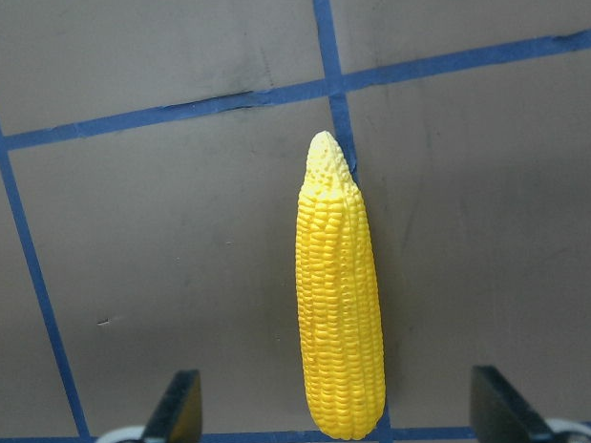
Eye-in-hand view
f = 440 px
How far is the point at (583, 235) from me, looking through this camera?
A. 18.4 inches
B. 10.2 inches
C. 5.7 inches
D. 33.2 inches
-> B. 10.2 inches
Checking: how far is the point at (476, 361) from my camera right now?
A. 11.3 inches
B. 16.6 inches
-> A. 11.3 inches
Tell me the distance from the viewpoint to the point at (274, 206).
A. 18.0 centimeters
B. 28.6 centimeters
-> B. 28.6 centimeters
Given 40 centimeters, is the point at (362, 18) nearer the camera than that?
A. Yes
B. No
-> A. Yes
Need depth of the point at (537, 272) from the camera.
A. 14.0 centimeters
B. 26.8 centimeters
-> B. 26.8 centimeters
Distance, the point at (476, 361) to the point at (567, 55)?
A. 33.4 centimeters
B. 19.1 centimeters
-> B. 19.1 centimeters
